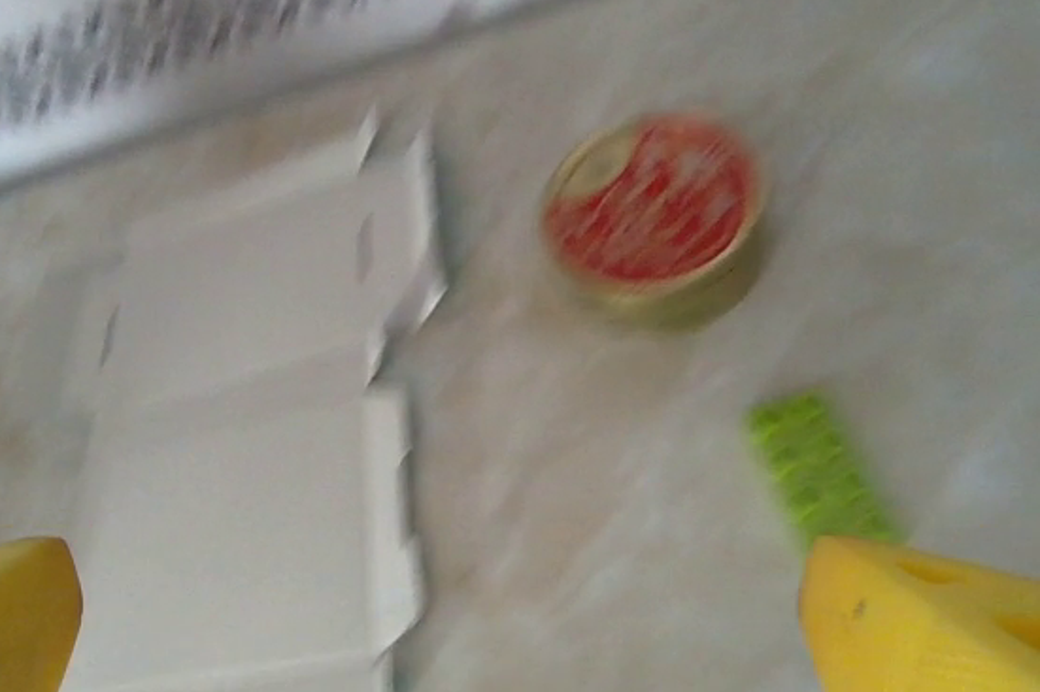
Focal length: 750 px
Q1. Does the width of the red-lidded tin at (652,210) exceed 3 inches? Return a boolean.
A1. True

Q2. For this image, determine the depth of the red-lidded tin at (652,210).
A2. Close to 13 inches.

